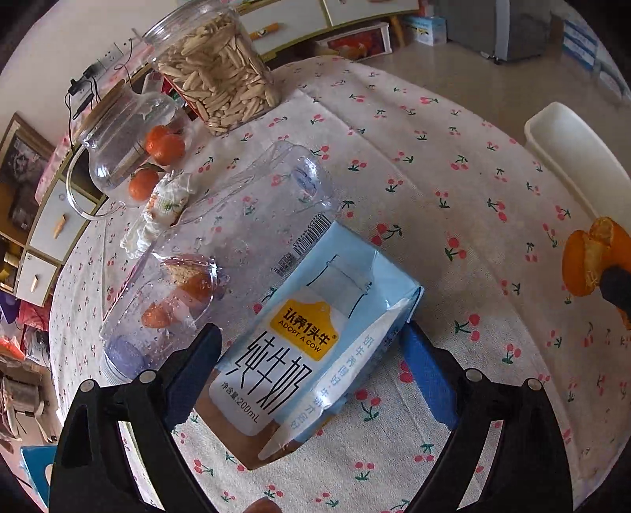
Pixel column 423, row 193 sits 13 centimeters from the camera.
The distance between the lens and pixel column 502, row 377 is 9 centimeters.
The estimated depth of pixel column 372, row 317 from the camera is 10 centimeters.
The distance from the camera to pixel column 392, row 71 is 66 centimeters.
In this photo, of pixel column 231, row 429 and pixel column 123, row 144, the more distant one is pixel column 123, row 144.
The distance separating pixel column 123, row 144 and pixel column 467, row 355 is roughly 33 centimeters.
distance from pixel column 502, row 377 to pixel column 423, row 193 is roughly 12 centimeters
